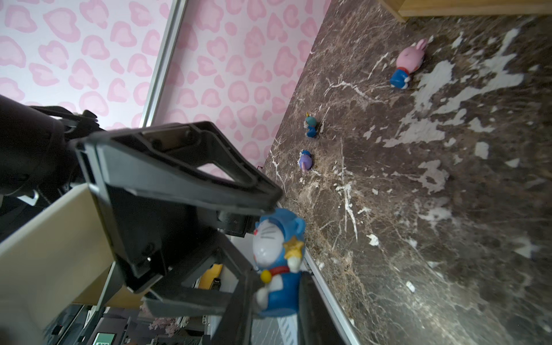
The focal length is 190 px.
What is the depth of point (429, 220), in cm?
18.5
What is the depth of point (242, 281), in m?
0.09
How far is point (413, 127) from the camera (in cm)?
22.7
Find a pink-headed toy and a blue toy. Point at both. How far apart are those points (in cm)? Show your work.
Pink-headed toy: pixel (411, 56), depth ~ 23.3 cm
Blue toy: pixel (279, 240), depth ~ 9.1 cm
Difference across the image ~ 22.9 cm
Depth difference = 23.3 - 9.1 = 14.2 cm
Straight-line distance = sqrt(difference across the image**2 + depth difference**2) = sqrt(22.9**2 + 14.2**2) = 26.9 cm
